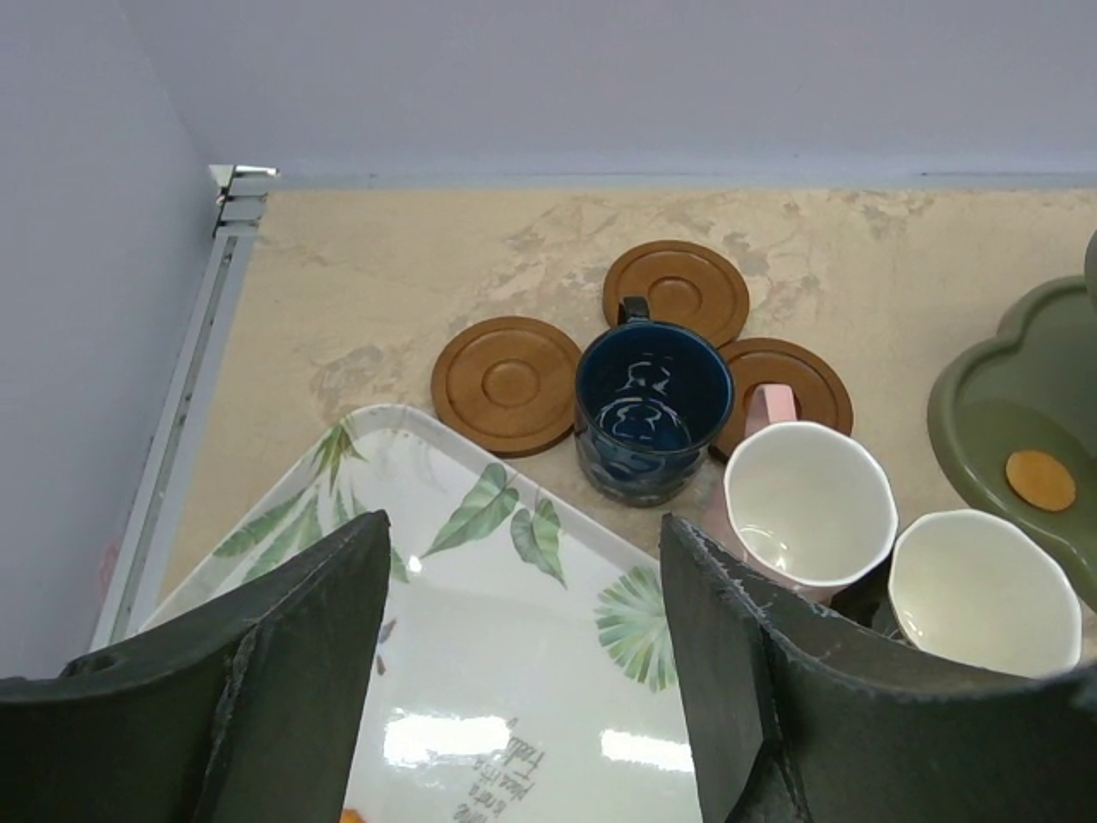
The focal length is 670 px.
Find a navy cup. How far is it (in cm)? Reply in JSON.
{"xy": [653, 384], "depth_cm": 42.4}
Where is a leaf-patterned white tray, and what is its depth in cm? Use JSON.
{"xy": [523, 703], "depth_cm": 36.7}
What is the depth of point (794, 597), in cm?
9.6
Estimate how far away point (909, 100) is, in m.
0.542
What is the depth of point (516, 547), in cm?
41.1
